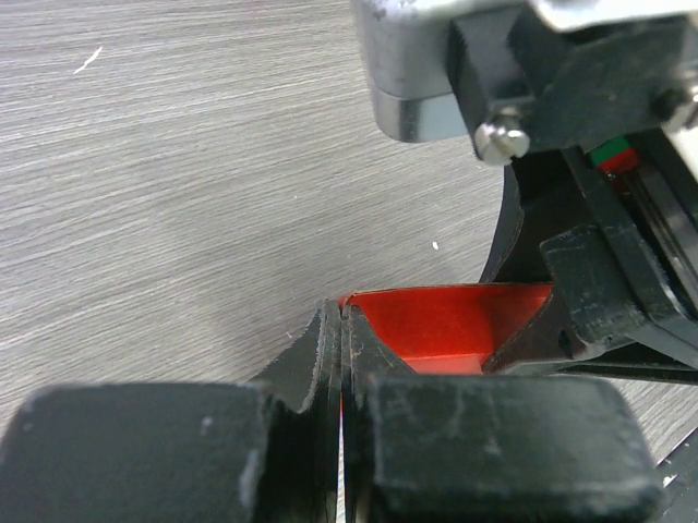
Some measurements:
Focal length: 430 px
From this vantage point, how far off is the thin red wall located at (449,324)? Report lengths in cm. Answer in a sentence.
Its depth is about 16.8 cm.
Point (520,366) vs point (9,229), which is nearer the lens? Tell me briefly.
Point (520,366).
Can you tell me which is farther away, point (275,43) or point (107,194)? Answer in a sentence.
Point (275,43) is the more distant one.
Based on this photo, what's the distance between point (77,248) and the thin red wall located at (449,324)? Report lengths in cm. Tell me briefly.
roughly 18.4 cm
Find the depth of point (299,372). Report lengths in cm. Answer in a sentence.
It's 8.7 cm away.
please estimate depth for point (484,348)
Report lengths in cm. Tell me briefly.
Depth: 17.0 cm.
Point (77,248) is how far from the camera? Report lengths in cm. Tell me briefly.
About 21.3 cm from the camera.
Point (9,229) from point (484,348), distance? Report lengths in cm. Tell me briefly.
Straight line: 22.9 cm.
